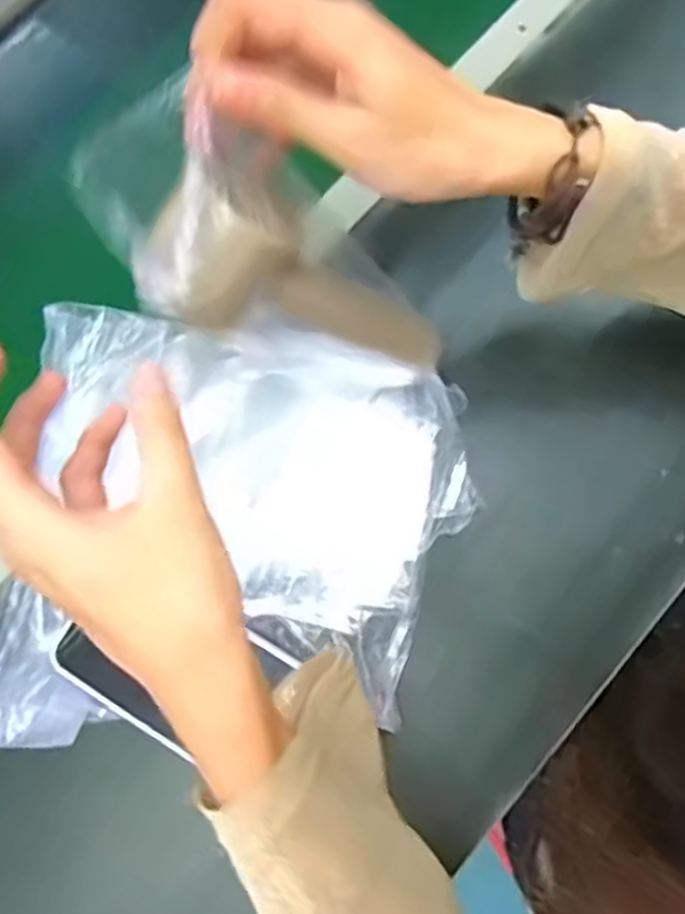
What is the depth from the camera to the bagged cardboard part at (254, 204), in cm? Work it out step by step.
Opposite edges: (175, 72), (429, 370)
Physical size across the view: about 18.0 cm
Size in the image = sqrt((429 - 175)^2 + (370 - 72)^2) = 392 px
Focal length: about 720 px
Depth = focal length * physical size / size in the image = 720 * 18.0 / 392 = 33.1 cm
